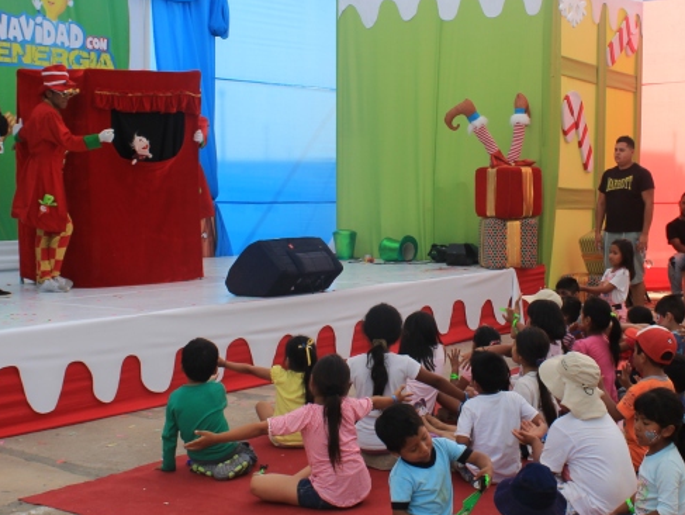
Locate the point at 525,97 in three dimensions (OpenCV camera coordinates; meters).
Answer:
(1.48, -1.29, 8.42)

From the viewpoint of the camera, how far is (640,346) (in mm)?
3937

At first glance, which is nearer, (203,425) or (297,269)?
(203,425)

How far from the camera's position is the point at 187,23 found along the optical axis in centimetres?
896

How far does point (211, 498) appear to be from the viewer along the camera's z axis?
3.87 metres

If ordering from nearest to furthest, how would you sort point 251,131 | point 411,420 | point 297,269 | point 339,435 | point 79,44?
point 411,420 < point 339,435 < point 297,269 < point 79,44 < point 251,131

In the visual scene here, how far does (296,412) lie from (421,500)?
73 cm

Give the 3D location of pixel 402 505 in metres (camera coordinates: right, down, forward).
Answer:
(0.17, 0.70, 2.99)

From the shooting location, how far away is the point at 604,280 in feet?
23.1

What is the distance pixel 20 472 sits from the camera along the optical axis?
14.1ft

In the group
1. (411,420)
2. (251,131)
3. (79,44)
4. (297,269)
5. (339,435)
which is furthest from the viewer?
(251,131)

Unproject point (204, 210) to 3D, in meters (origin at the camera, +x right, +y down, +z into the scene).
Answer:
(-1.06, -0.36, 8.20)

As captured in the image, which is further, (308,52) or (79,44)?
(308,52)

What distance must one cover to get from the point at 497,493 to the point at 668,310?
2.89 metres

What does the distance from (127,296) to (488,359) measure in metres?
3.06

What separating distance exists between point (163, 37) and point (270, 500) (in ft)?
19.1

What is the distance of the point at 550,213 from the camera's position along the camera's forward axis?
852cm

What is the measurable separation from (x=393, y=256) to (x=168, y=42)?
2.59 m

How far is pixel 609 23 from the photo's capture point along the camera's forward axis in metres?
9.29

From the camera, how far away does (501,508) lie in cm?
265

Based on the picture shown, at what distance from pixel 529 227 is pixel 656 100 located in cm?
332

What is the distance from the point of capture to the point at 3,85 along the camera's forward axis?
25.3 feet

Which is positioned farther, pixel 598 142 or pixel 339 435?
pixel 598 142
